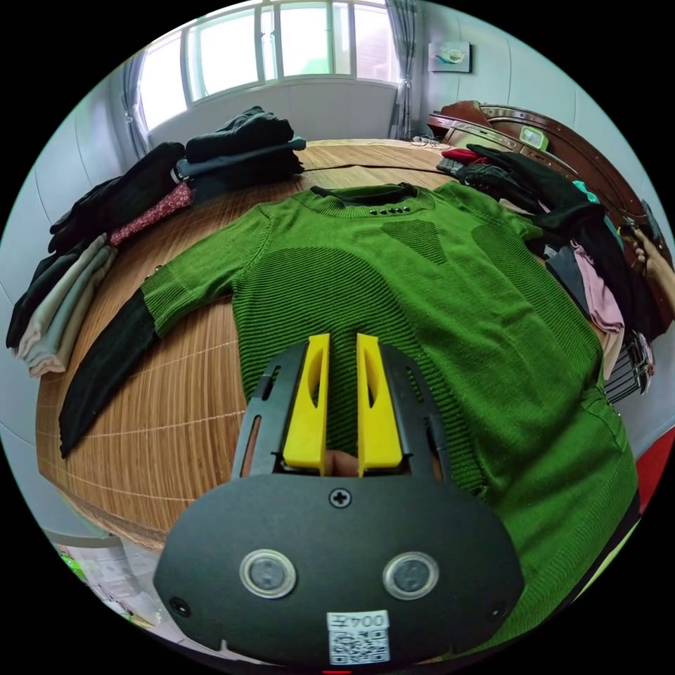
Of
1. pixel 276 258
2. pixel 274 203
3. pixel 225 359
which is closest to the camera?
pixel 225 359

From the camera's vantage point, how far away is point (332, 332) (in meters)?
0.172

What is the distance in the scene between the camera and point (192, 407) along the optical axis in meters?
0.147

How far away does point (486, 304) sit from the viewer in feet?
0.647

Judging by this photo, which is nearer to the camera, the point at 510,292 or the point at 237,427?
the point at 237,427

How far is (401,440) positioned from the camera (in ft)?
0.222

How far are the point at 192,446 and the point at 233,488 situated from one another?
5.42 inches

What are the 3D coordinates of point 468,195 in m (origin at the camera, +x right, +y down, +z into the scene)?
(0.301, -0.349, 0.327)

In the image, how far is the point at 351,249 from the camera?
0.240 meters

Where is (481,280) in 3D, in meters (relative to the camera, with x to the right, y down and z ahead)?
(0.188, -0.084, 0.216)

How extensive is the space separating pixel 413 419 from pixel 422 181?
0.674m

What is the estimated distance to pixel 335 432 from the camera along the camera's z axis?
0.138 metres

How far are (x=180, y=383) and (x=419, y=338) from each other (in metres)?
0.238

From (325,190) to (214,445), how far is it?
44.5 centimetres

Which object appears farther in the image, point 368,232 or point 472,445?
point 368,232

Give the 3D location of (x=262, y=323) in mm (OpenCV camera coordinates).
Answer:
(-75, -20, 180)

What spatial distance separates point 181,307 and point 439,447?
263mm

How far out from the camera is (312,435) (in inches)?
2.73

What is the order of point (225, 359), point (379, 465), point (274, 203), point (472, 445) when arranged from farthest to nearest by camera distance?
point (274, 203), point (225, 359), point (472, 445), point (379, 465)

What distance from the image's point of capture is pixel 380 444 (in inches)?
2.64

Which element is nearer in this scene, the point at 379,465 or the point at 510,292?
the point at 379,465

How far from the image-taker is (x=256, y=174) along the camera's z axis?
1.287 feet

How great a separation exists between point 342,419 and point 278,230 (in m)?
0.283
